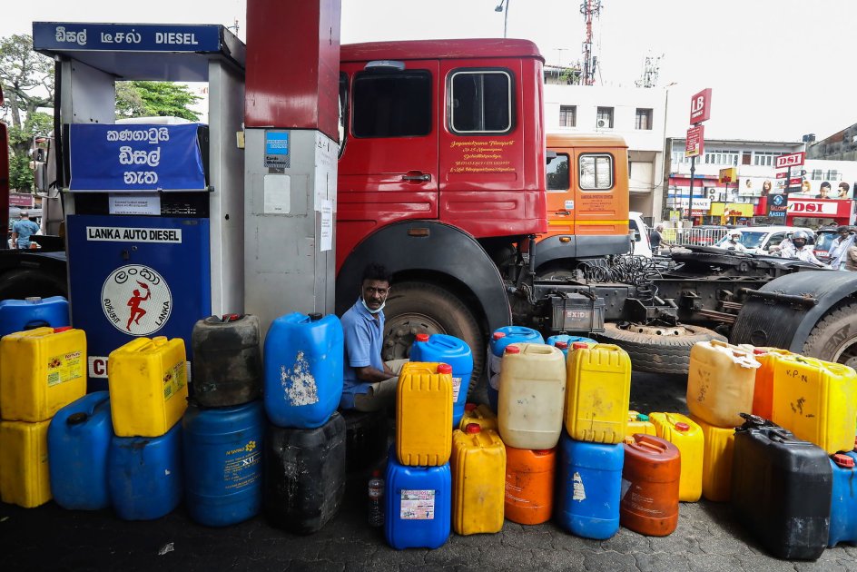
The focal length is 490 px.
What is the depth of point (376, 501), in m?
2.617
